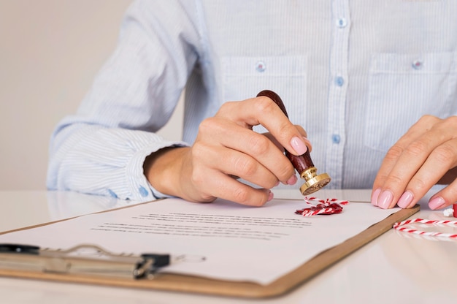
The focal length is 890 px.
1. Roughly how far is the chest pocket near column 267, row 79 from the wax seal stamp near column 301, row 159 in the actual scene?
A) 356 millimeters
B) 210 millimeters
A
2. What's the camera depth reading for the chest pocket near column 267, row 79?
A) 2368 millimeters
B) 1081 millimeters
B
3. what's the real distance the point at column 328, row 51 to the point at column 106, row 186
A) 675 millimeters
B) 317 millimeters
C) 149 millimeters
B
